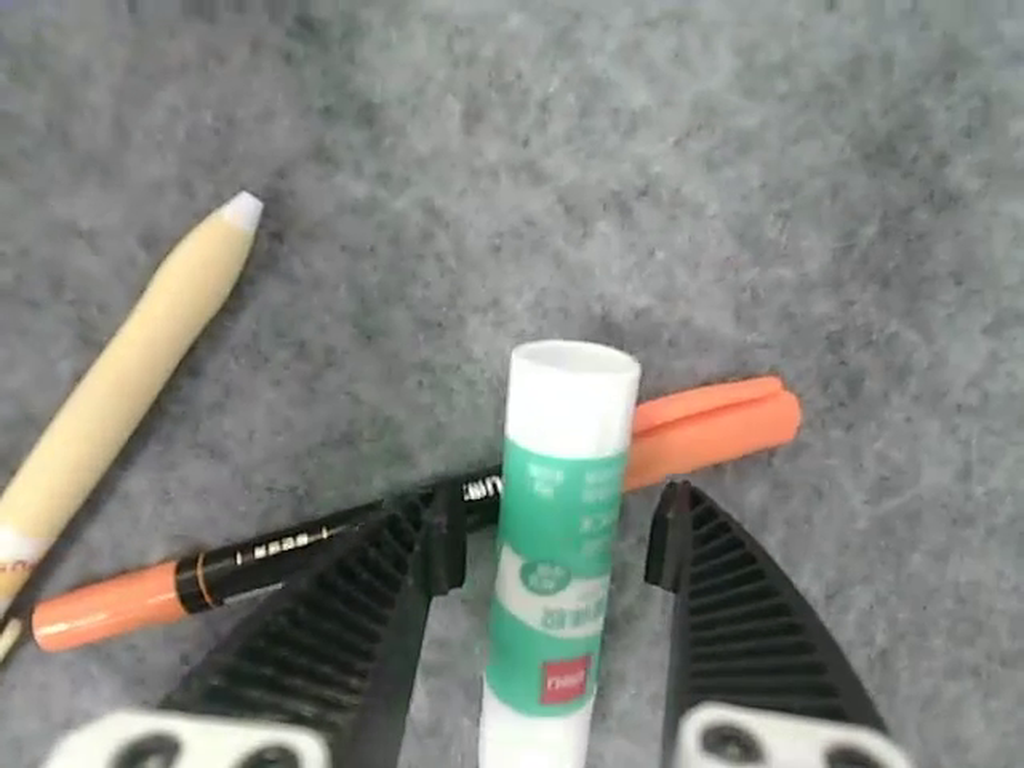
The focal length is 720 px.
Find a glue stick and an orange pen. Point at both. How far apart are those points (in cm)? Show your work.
Glue stick: pixel (556, 560), depth ≈ 12.2 cm
Orange pen: pixel (704, 423), depth ≈ 14.0 cm
Difference across the image ≈ 3.7 cm
Depth difference = 14.0 - 12.2 = 1.8 cm
Straight-line distance = sqrt(difference across the image^2 + depth difference^2) = sqrt(3.7^2 + 1.8^2) = 4.1 cm
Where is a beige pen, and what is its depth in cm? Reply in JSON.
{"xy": [136, 362], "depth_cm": 12.8}
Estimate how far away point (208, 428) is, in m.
0.138
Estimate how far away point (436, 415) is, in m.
0.144
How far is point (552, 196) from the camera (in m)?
0.145
